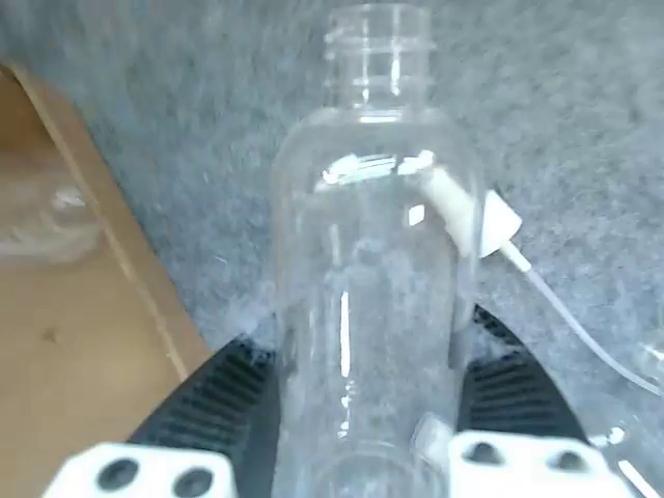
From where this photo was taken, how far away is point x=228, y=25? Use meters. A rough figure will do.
It's 0.19 meters away.
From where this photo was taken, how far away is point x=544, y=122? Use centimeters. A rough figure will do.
It's roughly 19 centimeters from the lens.
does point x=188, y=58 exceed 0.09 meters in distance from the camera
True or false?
true
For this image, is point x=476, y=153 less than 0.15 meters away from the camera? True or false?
false
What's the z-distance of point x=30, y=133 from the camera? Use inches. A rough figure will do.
Approximately 7 inches.
